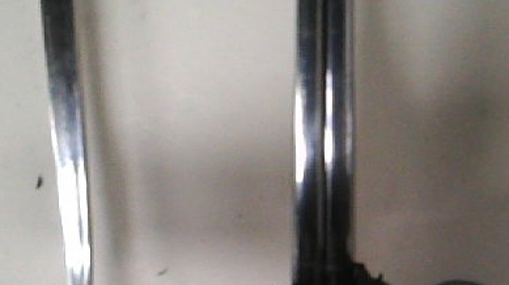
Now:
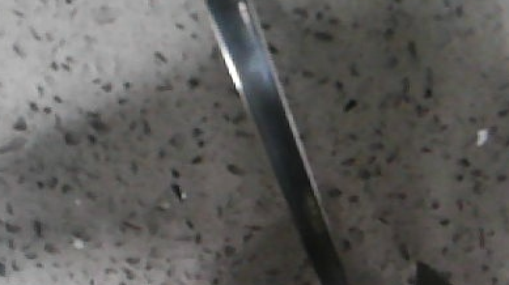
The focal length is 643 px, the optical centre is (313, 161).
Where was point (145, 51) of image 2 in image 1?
out of view
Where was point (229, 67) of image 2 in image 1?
out of view
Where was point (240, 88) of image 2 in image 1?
out of view
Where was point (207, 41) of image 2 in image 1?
out of view
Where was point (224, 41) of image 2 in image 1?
out of view
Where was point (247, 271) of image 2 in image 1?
out of view
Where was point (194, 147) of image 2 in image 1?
out of view
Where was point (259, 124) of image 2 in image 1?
out of view
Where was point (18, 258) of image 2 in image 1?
out of view
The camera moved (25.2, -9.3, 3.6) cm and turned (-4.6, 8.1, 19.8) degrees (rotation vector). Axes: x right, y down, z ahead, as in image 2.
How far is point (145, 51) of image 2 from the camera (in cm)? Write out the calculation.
Match in image 1: out of view, so can't triangulate
Estimated depth ≈ 11.1 cm
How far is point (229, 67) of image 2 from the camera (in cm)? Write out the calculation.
Match in image 1: out of view, so can't triangulate
Estimated depth ≈ 11.4 cm
